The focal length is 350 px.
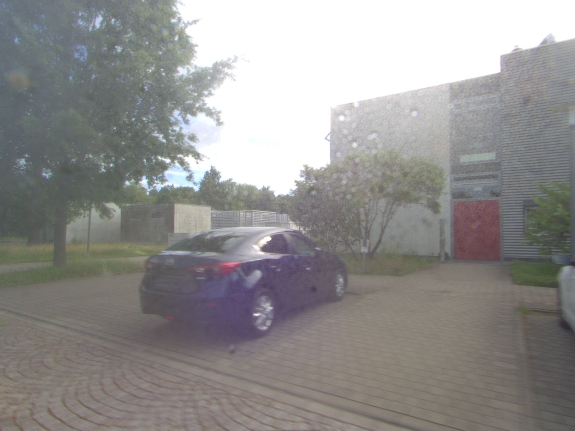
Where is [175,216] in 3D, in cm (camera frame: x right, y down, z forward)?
(-1071, 10, 3359)

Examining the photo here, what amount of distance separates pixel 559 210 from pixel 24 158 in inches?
585

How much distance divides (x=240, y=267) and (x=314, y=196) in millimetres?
7330

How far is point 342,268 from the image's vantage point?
738 cm

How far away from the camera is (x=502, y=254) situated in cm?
1333

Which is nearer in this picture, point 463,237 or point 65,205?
point 65,205

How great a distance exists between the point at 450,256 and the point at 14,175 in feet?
55.0

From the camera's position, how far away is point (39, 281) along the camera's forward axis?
30.7 ft

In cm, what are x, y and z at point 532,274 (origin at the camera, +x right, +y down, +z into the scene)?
(656, 152, 949)

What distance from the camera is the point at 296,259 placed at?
5.59 meters

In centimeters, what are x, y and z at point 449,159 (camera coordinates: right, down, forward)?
(742, -245, 1630)

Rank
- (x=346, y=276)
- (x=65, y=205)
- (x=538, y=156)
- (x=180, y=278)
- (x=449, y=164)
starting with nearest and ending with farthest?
(x=180, y=278) → (x=346, y=276) → (x=65, y=205) → (x=538, y=156) → (x=449, y=164)

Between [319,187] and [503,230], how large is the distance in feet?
30.1

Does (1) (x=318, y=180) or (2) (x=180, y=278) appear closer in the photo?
(2) (x=180, y=278)

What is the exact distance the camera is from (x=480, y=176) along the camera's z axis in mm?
15794

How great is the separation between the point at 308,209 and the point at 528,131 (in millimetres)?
10459

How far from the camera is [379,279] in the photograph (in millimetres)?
9548

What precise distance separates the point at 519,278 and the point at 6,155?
13776 millimetres

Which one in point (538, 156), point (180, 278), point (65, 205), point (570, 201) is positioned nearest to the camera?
point (180, 278)

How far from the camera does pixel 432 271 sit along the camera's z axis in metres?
11.5

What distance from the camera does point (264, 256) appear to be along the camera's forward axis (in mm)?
5004

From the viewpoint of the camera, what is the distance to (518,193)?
1478 cm
